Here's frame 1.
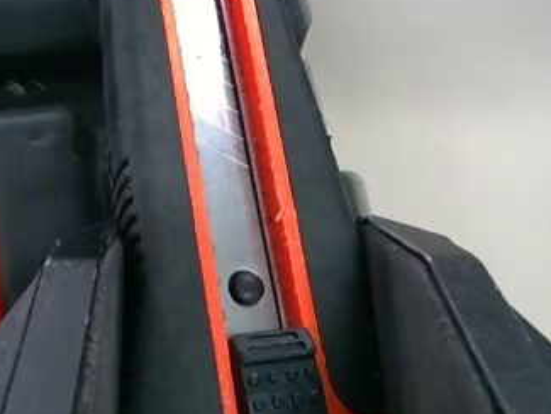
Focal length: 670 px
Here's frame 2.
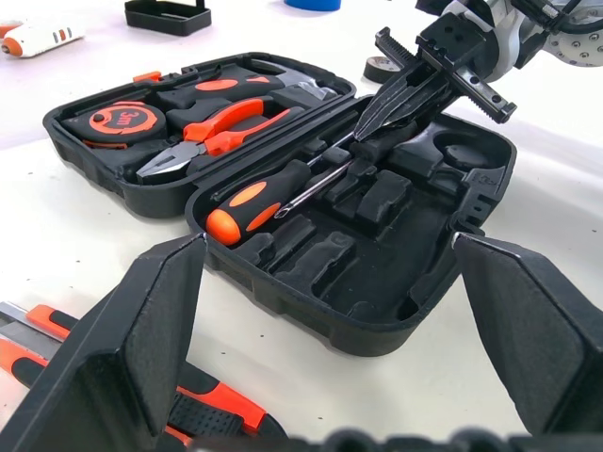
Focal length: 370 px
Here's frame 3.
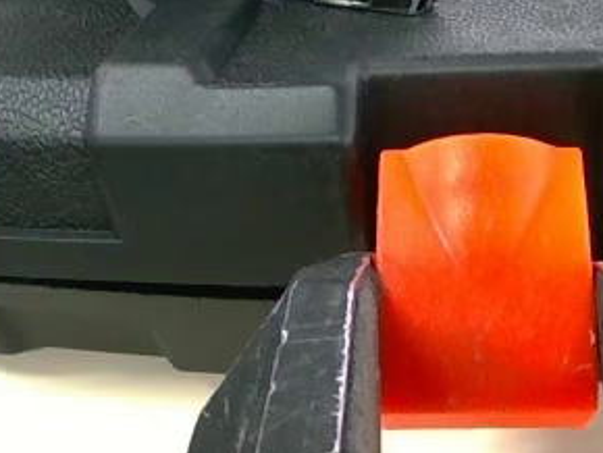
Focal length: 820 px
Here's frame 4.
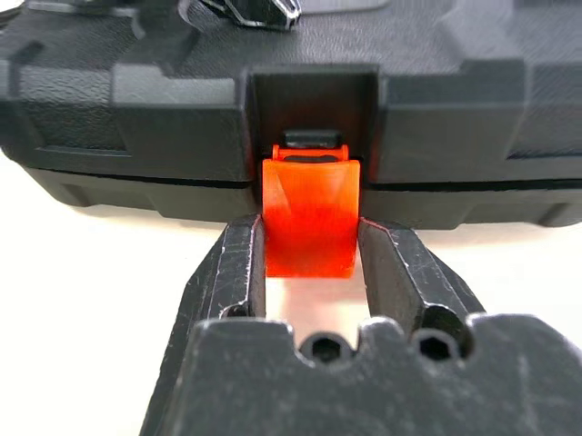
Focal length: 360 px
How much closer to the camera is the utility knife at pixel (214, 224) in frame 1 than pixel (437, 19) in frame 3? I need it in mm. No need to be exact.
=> 37 mm
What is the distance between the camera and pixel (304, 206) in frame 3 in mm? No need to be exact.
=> 121 mm
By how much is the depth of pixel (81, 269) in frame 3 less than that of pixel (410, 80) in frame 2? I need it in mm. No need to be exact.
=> 123 mm
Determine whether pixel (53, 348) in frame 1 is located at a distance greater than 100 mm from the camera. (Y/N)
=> N
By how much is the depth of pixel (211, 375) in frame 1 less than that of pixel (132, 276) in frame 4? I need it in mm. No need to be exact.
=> 57 mm
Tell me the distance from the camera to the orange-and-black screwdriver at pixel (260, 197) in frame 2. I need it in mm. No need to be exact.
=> 216 mm
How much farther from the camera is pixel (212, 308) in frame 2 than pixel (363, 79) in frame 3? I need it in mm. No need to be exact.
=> 67 mm
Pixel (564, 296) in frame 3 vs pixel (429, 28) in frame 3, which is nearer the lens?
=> Pixel (564, 296) in frame 3
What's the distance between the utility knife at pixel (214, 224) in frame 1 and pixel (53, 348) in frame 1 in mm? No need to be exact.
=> 37 mm
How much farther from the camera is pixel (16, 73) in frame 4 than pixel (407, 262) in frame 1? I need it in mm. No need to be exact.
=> 26 mm
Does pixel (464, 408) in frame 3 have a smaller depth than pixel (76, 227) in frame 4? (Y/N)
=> Y
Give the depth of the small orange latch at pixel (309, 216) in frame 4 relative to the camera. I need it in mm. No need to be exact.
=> 102 mm
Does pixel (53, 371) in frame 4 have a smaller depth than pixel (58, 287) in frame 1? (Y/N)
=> N
